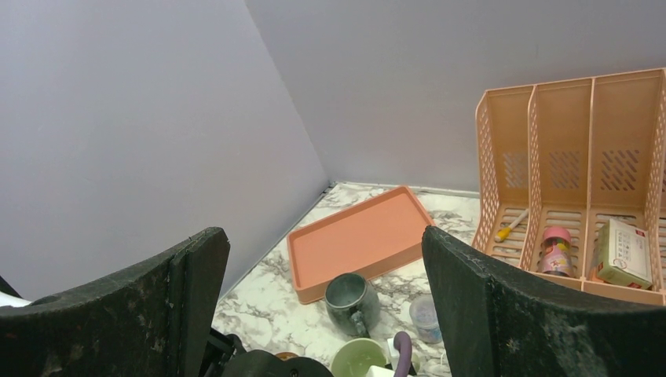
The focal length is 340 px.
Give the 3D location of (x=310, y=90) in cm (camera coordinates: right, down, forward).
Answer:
(-6.7, -27.9, 95.1)

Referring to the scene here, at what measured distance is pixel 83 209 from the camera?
0.660 metres

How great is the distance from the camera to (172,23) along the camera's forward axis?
750mm

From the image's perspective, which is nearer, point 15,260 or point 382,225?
point 15,260

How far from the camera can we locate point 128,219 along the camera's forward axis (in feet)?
2.363

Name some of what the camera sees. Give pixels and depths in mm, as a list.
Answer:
- pink bottle (555, 250): 562 mm

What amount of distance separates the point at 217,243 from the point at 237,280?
847 mm

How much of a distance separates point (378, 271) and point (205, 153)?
498 mm

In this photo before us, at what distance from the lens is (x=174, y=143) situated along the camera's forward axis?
77.9 centimetres

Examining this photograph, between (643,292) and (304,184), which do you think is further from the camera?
(304,184)

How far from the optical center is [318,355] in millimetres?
617

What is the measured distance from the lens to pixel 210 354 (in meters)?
0.262

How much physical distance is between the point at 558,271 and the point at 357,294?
1.060ft

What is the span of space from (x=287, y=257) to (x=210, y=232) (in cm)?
77.3

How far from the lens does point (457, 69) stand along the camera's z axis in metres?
0.675

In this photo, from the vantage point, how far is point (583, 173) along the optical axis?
62.4 centimetres

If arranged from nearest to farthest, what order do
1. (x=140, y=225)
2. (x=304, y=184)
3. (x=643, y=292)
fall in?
(x=643, y=292) < (x=140, y=225) < (x=304, y=184)

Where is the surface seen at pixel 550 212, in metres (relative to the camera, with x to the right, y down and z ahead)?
(0.432, 0.043, 0.679)
